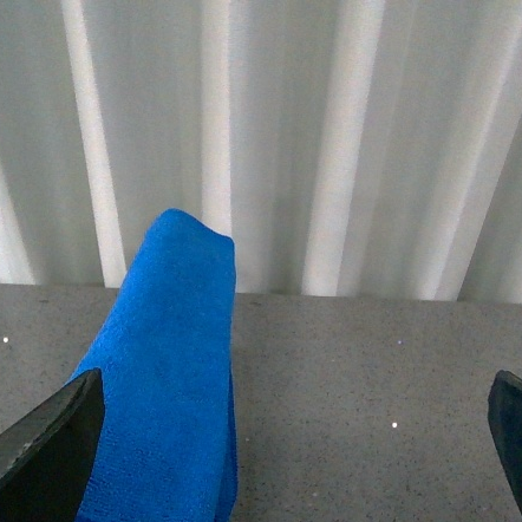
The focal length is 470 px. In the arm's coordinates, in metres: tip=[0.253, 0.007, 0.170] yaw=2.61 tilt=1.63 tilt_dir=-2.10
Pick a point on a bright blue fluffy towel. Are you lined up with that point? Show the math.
Bright blue fluffy towel: at (161, 489)
Where the gripper would land if lowered straight down: below the picture
Gap right in the picture ≈ -0.051 m
Gap up in the picture ≈ 0.097 m
Picture right, in the arm's axes = (cos(yaw), sin(yaw)) = (cos(2.61), sin(2.61)) = (-0.862, 0.507)
Picture up, in the arm's axes = (-sin(yaw), cos(yaw)) = (-0.507, -0.862)
Move = gap right × picture right + gap up × picture up = -0.051 × (-0.862, 0.507) + 0.097 × (-0.507, -0.862) = (-0.005, -0.109) m
New position = tip + move = (0.253, 0.007) + (-0.005, -0.109) = (0.248, -0.102) m
Distance to move = √((-0.005)² + (-0.109)²) = 0.109 m
Lined up (within 0.02 m)? 0.109 ≥ 0.02, so no
